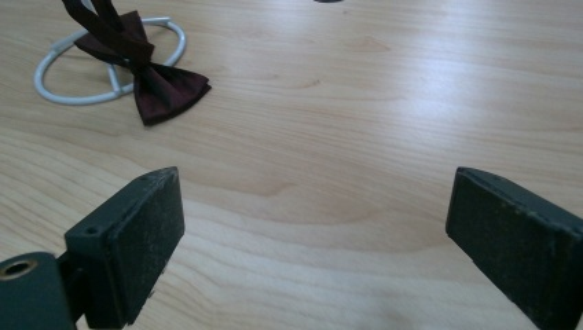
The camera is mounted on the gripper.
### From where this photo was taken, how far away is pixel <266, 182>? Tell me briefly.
Maybe 0.181 m.

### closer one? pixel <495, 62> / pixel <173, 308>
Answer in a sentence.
Pixel <173, 308> sits closer.

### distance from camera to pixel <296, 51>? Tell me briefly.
About 0.267 m.

